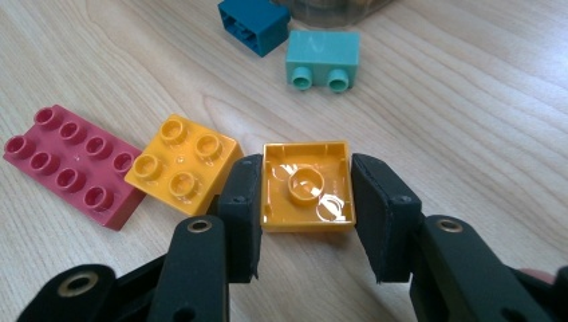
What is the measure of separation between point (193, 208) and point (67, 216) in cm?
6.4

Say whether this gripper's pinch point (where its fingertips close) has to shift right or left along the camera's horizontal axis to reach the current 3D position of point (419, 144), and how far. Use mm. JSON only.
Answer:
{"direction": "right", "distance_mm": 48}

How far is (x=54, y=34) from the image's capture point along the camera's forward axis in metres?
0.171

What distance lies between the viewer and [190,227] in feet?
0.220

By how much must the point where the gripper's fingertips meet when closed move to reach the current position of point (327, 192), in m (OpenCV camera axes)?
(0.005, 0.003, -0.025)

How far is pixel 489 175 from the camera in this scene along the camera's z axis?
0.371 feet

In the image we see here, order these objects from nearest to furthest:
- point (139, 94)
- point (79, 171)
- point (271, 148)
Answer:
point (271, 148)
point (79, 171)
point (139, 94)

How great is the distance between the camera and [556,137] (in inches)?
4.62

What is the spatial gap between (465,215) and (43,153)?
0.554 ft

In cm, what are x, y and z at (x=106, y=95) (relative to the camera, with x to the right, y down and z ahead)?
(-9.0, -3.3, 14.7)

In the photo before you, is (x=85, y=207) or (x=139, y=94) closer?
(x=85, y=207)

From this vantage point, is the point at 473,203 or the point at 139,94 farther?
the point at 139,94

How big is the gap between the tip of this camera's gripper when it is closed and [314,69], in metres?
0.050

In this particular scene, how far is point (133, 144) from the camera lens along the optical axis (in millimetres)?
133

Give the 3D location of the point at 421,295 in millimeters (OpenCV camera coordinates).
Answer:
(32, 31, 66)

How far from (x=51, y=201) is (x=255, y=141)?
3.60 inches

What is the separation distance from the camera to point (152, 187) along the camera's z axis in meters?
0.104

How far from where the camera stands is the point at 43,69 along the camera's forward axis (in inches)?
6.26

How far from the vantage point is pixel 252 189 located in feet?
0.247

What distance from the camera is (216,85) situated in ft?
0.471

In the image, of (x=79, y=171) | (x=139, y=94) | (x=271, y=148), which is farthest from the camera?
(x=139, y=94)

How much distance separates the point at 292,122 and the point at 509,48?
0.111 m

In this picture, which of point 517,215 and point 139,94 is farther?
point 139,94

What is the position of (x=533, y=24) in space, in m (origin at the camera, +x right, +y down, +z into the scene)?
(0.124, -0.067, 0.143)

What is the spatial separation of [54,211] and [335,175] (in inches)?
4.68

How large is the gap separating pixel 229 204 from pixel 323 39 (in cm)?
9.3

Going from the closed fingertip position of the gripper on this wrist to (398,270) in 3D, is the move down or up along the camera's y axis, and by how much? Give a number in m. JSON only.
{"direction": "down", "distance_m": 0.021}
